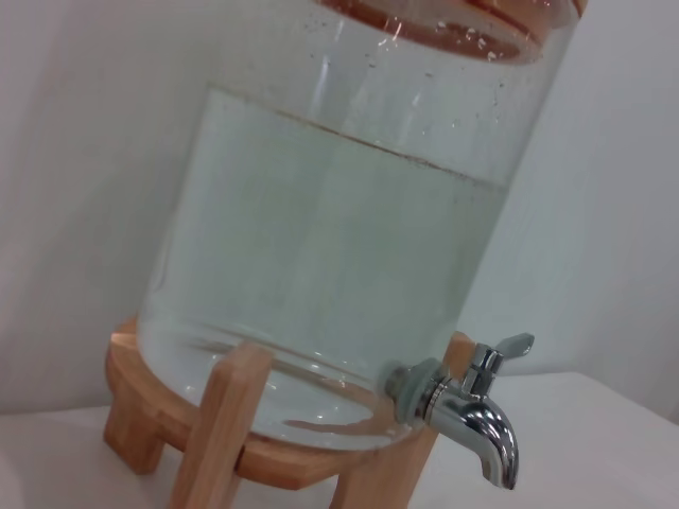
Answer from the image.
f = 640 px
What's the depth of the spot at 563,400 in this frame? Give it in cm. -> About 74.9 cm.
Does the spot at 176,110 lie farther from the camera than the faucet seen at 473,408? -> yes
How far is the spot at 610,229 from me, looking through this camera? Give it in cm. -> 76.1 cm, roughly.
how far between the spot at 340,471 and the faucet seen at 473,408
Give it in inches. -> Somewhere around 2.4 in.
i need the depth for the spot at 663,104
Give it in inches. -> Its depth is about 28.1 in.
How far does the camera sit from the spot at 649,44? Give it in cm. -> That's 65.3 cm.
